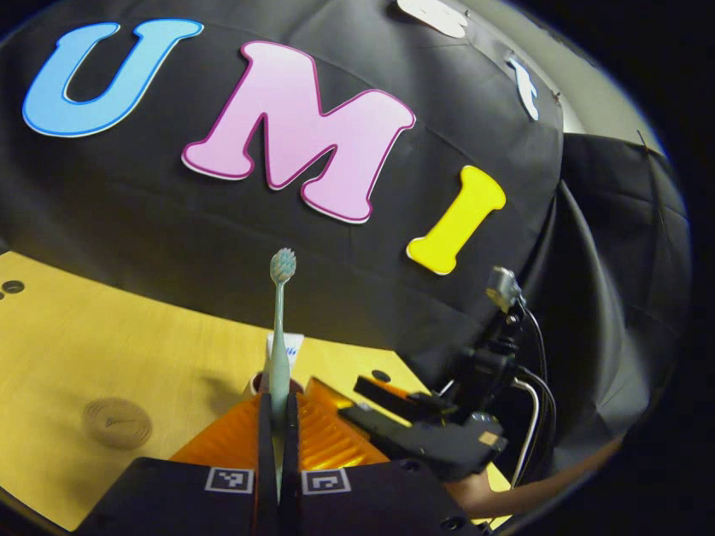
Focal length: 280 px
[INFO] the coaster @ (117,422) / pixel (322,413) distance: 29.4cm
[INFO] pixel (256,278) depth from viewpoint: 51.1cm
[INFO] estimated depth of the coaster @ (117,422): 17.4cm
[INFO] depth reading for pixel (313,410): 10.8cm
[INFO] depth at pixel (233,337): 48.6cm
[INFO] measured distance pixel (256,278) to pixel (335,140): 33.6cm
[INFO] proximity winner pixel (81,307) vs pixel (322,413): pixel (322,413)
